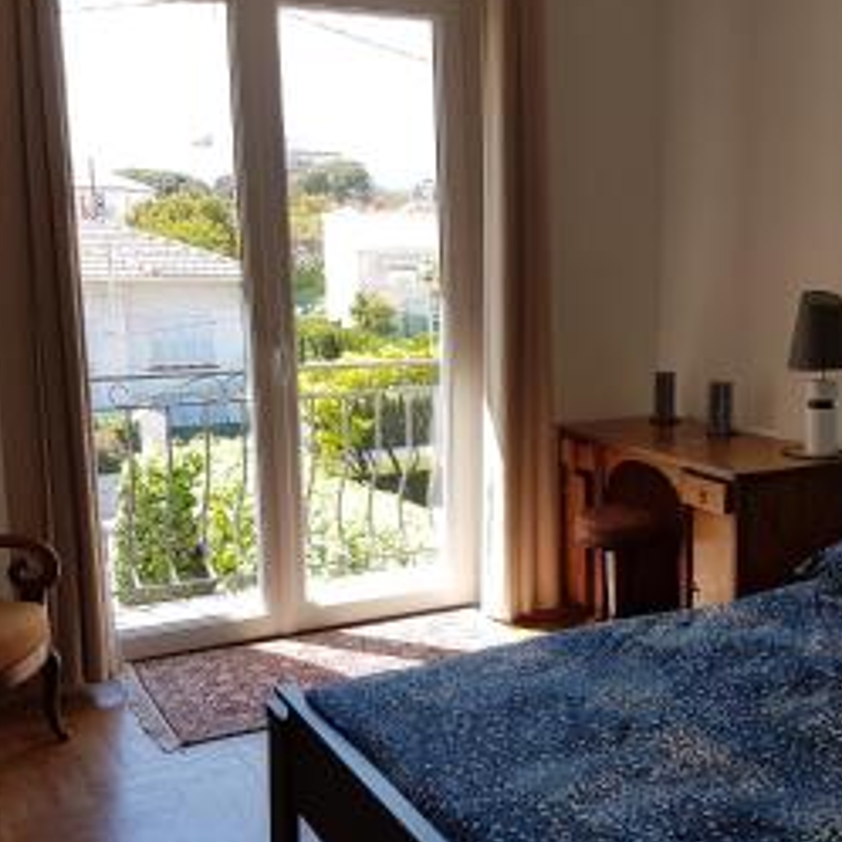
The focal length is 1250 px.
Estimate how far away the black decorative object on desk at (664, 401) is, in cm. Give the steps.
Edge pixels: (664, 369), (664, 426)
Physical size ~ 21.0 cm
Size in pixels = 426 - 369 = 57 px
Distance = focal length * physical size / size in pixels = 1250 * 21.0 / 57 = 460.5 cm
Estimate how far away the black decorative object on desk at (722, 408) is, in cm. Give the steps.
Edge pixels: (721, 379), (719, 436)
Physical size ~ 20.0 cm
Size in pixels = sqrt((721 - 719)**2 + (436 - 379)**2) = 57 px
Distance = focal length * physical size / size in pixels = 1250 * 20.0 / 57 = 438.6 cm
